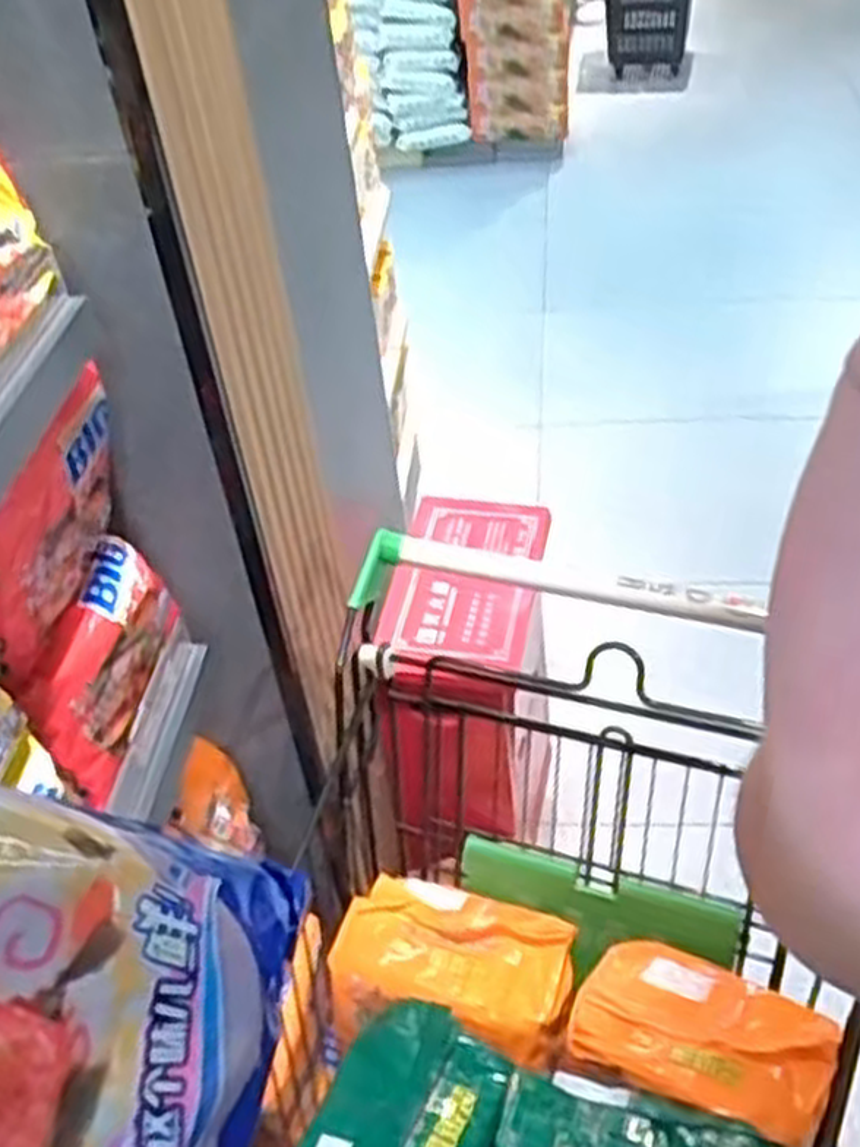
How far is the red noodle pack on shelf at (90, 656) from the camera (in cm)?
90.2
